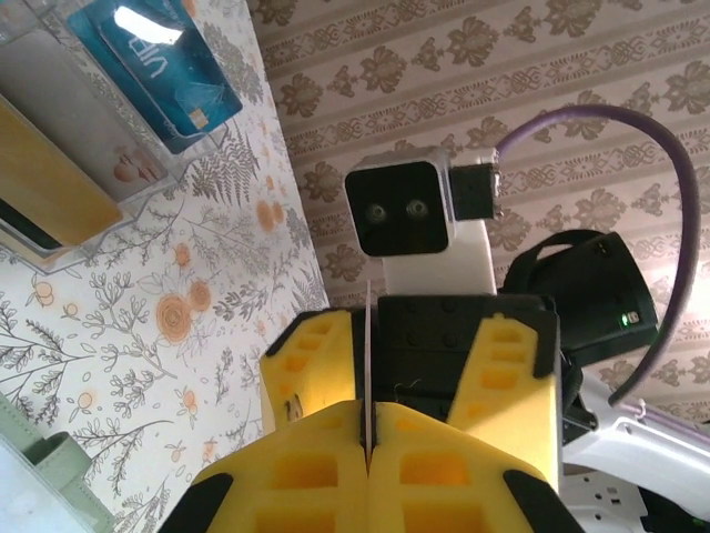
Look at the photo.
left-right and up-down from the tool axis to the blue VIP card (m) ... 0.117 left / 0.079 up
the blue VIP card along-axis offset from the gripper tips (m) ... 0.190
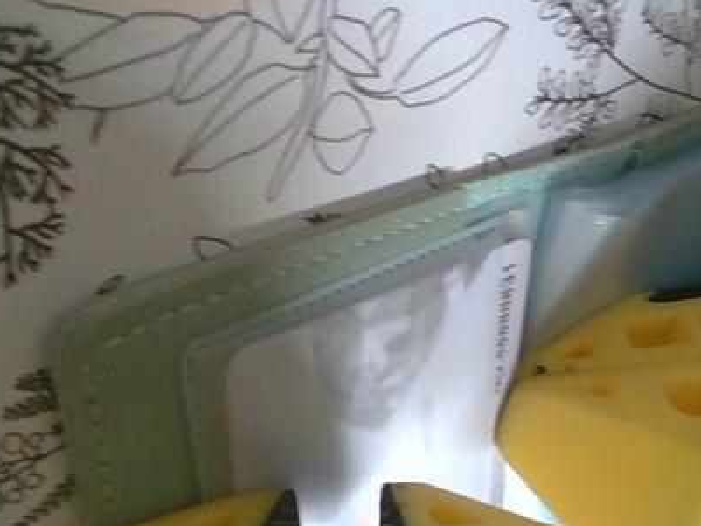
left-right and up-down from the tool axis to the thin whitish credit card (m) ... 0.006 right / 0.014 up
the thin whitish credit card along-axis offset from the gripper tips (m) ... 0.009
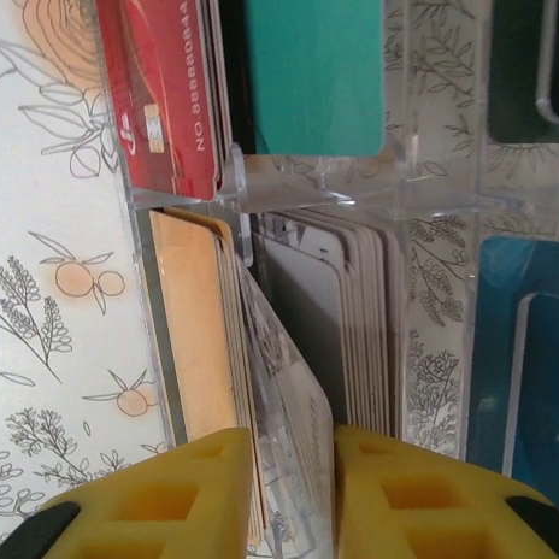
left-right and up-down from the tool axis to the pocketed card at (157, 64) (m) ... 0.028 left / 0.069 up
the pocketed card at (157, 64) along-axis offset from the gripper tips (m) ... 0.040
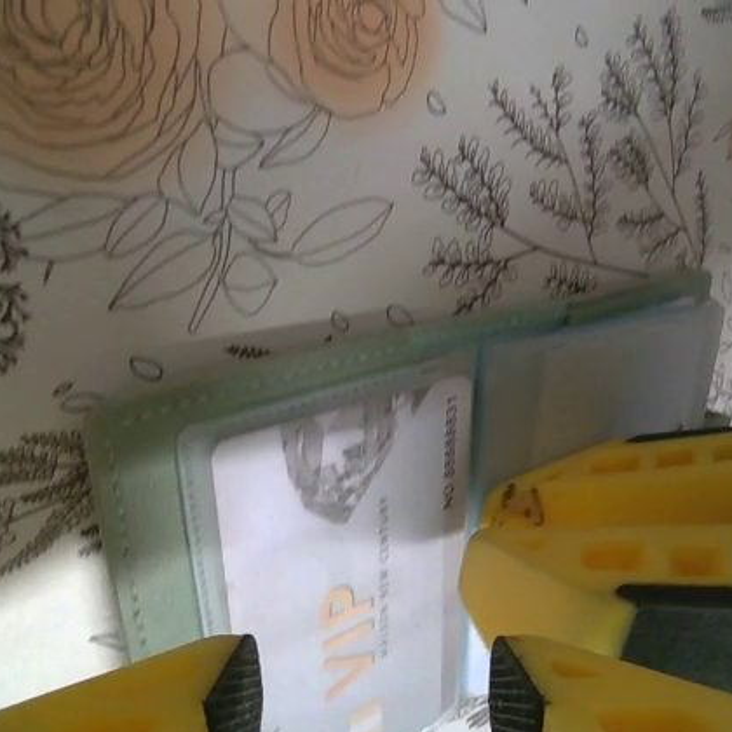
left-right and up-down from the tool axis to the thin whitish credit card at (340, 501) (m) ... 0.006 left / 0.006 up
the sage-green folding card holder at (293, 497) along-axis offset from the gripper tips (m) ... 0.029
